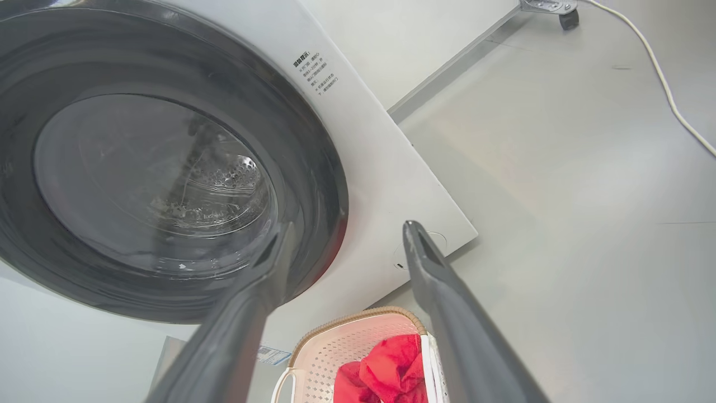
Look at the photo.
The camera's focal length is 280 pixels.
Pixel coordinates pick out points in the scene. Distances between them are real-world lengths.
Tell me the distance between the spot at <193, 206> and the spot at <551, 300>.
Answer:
Close to 59.5 cm.
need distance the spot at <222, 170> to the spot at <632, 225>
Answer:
Straight line: 63.3 cm.
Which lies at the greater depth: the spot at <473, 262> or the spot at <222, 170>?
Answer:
I'd go with the spot at <473, 262>.
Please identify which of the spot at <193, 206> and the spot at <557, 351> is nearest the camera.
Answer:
Closer: the spot at <557, 351>
